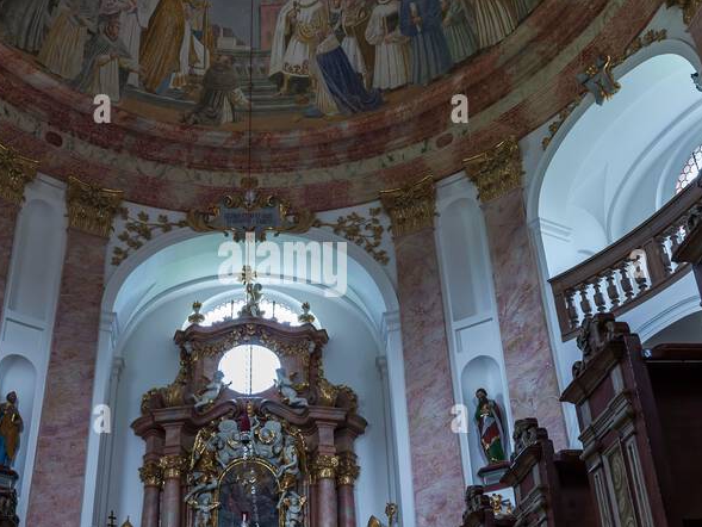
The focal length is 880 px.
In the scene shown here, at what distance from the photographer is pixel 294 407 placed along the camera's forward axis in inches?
624

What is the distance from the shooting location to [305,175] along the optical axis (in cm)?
1675

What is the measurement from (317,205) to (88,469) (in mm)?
6385

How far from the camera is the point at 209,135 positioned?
16.8 meters

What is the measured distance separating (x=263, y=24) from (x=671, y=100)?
765 cm

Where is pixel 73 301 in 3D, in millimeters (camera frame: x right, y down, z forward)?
(-4525, 619, 13955)

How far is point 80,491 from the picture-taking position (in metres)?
12.4

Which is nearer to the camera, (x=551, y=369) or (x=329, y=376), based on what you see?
(x=551, y=369)

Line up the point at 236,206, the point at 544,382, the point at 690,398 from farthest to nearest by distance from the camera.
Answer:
the point at 236,206 → the point at 544,382 → the point at 690,398

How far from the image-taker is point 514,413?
12.4 m

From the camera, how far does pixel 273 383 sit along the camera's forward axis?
16.8 m

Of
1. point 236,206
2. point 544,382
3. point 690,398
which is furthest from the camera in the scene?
point 236,206

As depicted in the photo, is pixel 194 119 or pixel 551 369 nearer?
pixel 551 369

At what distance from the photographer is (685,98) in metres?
14.4

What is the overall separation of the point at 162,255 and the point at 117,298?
1.23 metres

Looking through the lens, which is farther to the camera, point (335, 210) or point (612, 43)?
point (335, 210)

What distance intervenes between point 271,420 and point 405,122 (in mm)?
5968

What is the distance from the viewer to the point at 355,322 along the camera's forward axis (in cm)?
1769

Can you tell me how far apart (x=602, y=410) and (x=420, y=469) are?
9.26 meters

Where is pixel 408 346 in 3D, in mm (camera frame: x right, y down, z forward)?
(903, 1375, 14418)

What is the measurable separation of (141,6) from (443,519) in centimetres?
1077

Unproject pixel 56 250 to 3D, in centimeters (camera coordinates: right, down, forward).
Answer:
(-491, -20, 1433)

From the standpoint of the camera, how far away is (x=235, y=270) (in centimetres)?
1718
